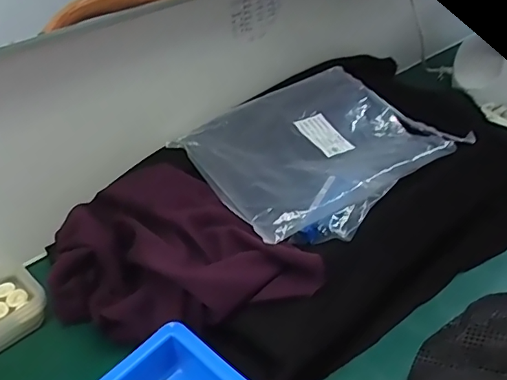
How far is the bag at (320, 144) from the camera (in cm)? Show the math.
Edges: (167, 146), (474, 138)
True size ≈ 33.5 cm
Apparent size = √((474 - 167)² + (146 - 138)²) = 307 px
Focal length ≈ 510 px
Depth = focal length · true size / apparent size = 510 · 33.5 / 307 = 55.7 cm
